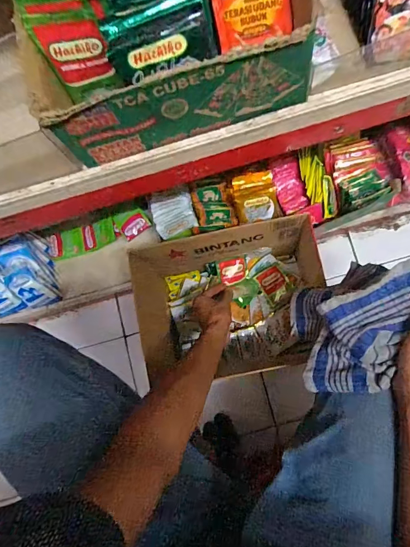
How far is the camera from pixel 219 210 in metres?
0.738

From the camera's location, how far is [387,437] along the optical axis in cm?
36.6

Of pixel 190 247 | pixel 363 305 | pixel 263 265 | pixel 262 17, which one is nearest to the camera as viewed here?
pixel 262 17

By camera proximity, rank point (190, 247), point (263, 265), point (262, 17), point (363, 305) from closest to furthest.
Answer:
point (262, 17), point (363, 305), point (190, 247), point (263, 265)

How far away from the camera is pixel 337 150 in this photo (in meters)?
0.734

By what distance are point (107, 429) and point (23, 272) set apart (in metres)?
0.473

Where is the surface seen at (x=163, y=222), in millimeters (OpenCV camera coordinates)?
(-77, -97, 739)

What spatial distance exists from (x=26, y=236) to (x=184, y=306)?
1.208ft

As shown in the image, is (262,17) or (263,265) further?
(263,265)

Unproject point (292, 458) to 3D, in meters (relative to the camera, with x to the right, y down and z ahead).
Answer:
(0.117, 0.244, 0.420)

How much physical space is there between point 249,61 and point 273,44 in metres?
0.024

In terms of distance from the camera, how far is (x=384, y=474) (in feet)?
1.160

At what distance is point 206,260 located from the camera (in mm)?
695

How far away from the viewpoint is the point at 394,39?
14.06 inches

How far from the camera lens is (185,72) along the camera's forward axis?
31.2 centimetres

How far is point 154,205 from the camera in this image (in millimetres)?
761

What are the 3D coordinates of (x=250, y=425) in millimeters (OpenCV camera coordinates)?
(113, 362, 774)

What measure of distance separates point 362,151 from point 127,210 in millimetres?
530

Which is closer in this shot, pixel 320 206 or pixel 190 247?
pixel 190 247

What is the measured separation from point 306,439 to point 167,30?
0.460 m

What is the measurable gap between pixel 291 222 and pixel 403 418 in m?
0.356

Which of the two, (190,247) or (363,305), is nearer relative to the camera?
(363,305)

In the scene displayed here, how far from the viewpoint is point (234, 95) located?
34.9 centimetres
